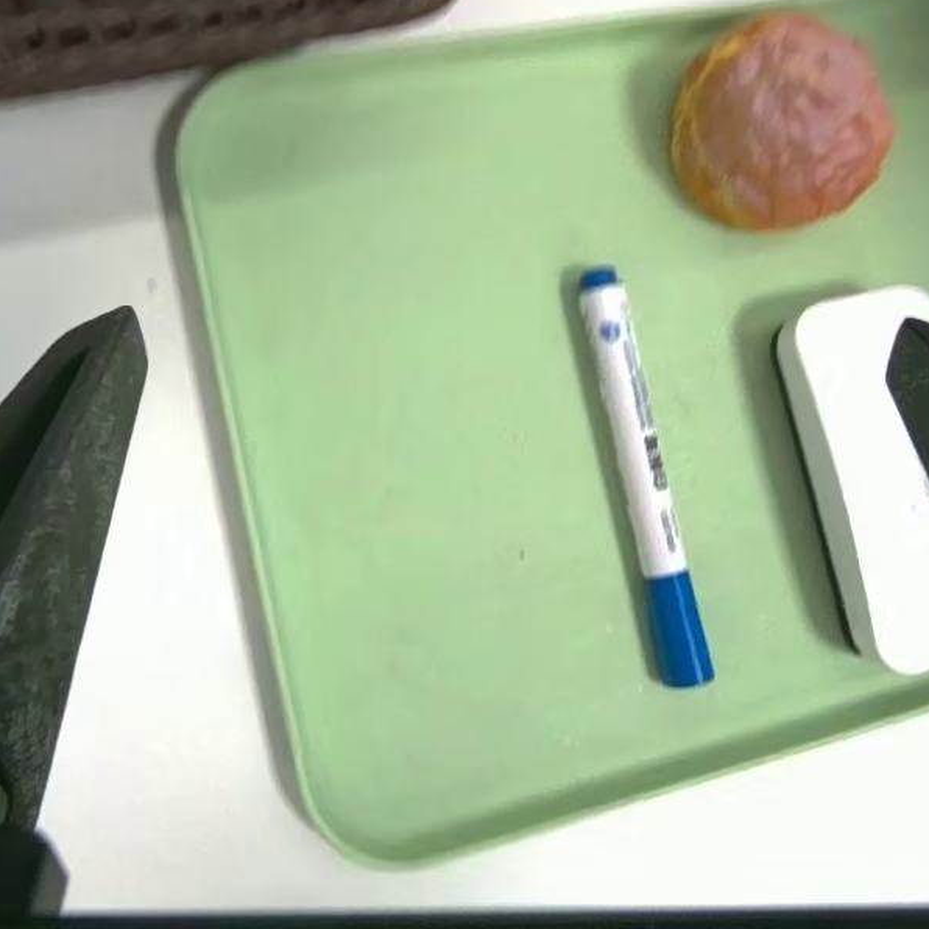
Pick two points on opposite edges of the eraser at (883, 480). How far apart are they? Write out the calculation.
Real span ≈ 13.1 cm
Edge pixels: (855, 295), (913, 674)
Apparent span = sqrt((913 - 855)^2 + (674 - 295)^2) = 383 px
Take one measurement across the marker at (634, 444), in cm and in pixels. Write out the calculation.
Real span ≈ 14.4 cm
Edge pixels: (594, 270), (690, 686)
Apparent span = sqrt((690 - 594)^2 + (686 - 270)^2) = 427 px
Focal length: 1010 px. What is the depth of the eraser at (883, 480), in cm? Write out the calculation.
Depth = focal length * real span / apparent span = 1010 * 13.1 / 383 = 34.5 cm
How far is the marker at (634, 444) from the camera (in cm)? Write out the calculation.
Depth = focal length * real span / apparent span = 1010 * 14.4 / 427 = 34.1 cm
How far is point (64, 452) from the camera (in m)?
0.094
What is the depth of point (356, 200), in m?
0.353
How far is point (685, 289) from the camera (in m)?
0.370
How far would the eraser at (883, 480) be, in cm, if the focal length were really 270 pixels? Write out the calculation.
Depth = focal length * real span / apparent span = 270 * 13.1 / 383 = 9.2 cm
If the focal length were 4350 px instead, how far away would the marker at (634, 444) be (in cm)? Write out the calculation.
Depth = focal length * real span / apparent span = 4350 * 14.4 / 427 = 146.7 cm
